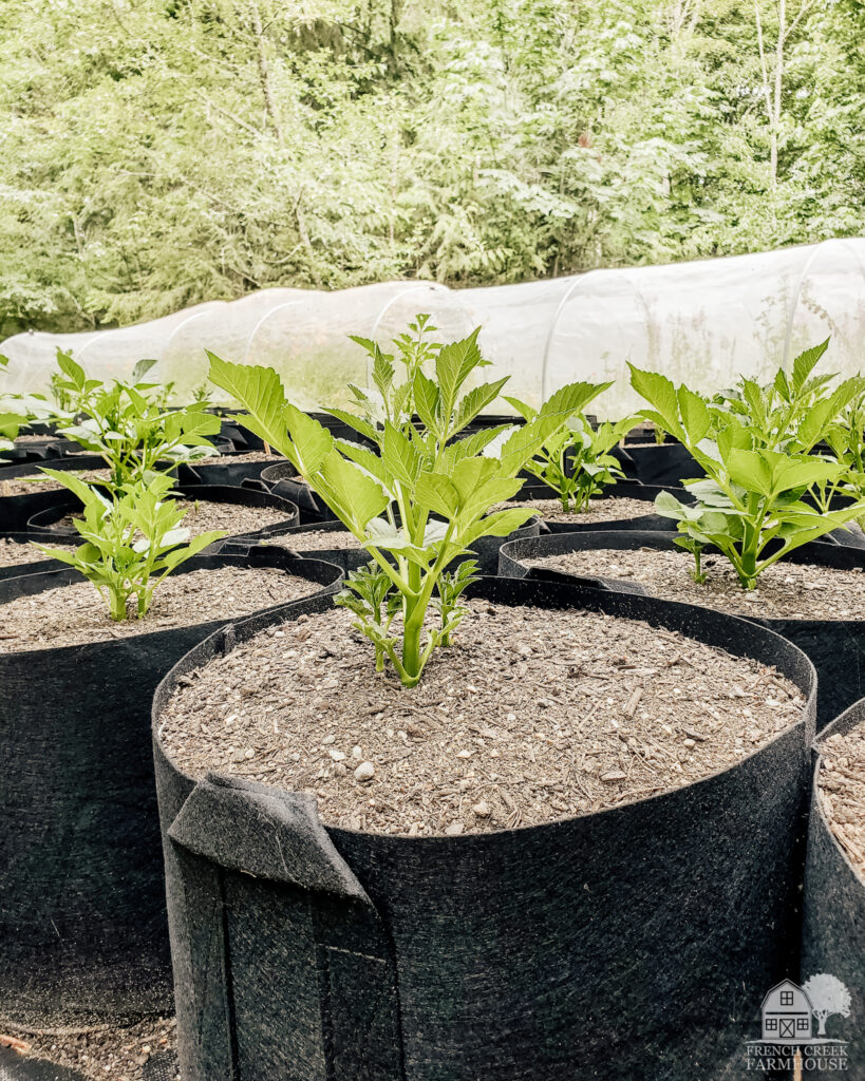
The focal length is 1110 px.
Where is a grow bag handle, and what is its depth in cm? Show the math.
Position in the image: (264, 836)
Edge pixels: (186, 801), (372, 905)
Size in pixels = √((372 − 186)² + (905 − 801)²) = 213 px
Real size ≈ 11.5 cm
Distance = focal length × real size ÷ size in pixels = 1110 × 11.5 ÷ 213 = 59.9 cm
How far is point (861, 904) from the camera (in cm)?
56.3
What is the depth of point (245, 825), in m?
0.605
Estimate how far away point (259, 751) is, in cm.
70.9
